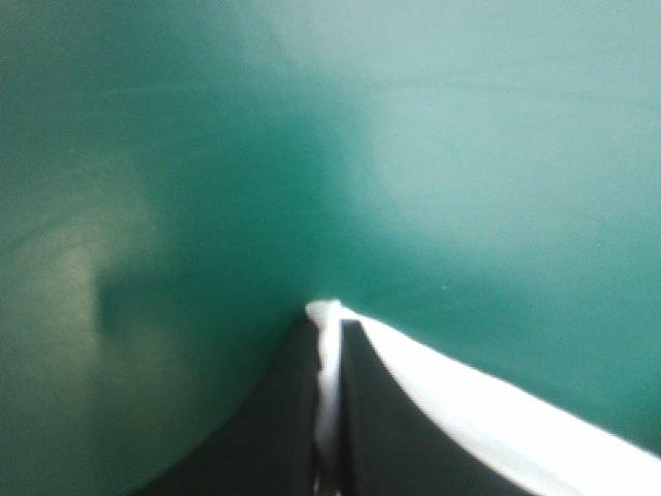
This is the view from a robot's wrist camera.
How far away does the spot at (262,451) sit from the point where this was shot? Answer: 6.8 centimetres
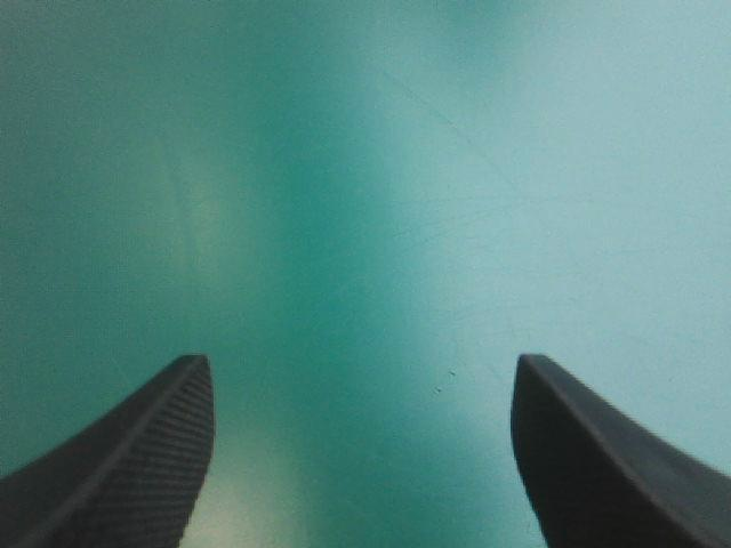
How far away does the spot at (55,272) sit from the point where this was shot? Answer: 42.0 centimetres
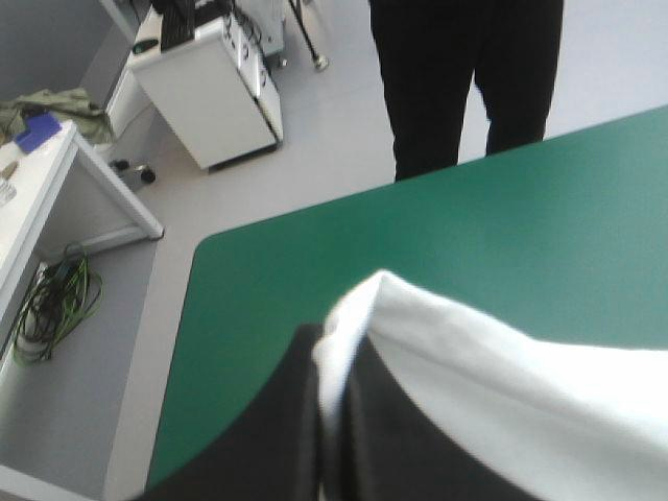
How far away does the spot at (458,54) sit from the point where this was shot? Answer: 96.6 centimetres
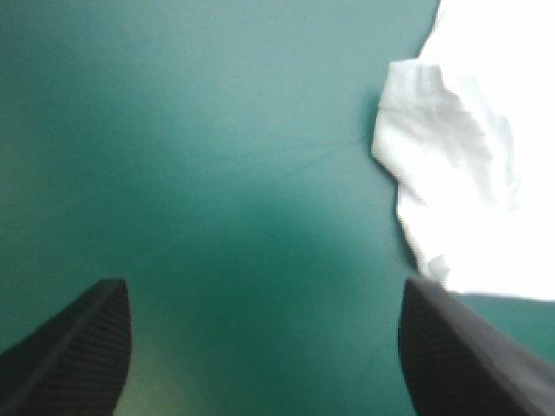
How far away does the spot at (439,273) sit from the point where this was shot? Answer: 23.2 centimetres
